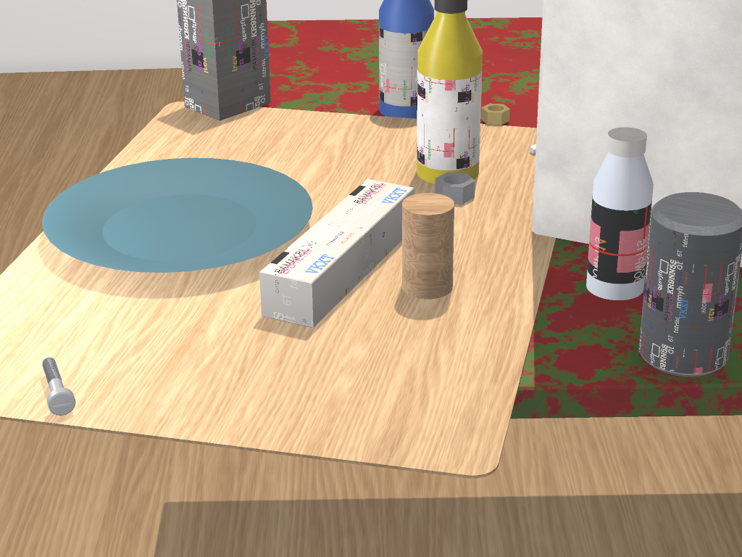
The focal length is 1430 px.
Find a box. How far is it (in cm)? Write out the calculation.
Position in the image: (334, 254)
Endpoints: (313, 226), (363, 278)
Apparent span = √((363 - 313)² + (278 - 226)²) = 72 px
True span ≈ 5.9 cm
Distance from the camera = focal length · true span / apparent span = 1430 · 5.9 / 72 = 117.2 cm
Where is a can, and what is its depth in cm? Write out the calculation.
Position in the image: (690, 283)
Endpoints: (683, 375), (700, 192)
Apparent span = √((700 - 683)² + (375 - 192)²) = 184 px
True span ≈ 13.4 cm
Distance from the camera = focal length · true span / apparent span = 1430 · 13.4 / 184 = 104.1 cm
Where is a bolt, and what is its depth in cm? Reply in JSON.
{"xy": [58, 394], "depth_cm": 99.4}
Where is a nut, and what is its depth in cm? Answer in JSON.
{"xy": [495, 114], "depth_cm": 147.4}
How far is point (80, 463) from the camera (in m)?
2.15
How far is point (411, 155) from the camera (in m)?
1.41
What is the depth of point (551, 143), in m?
1.21
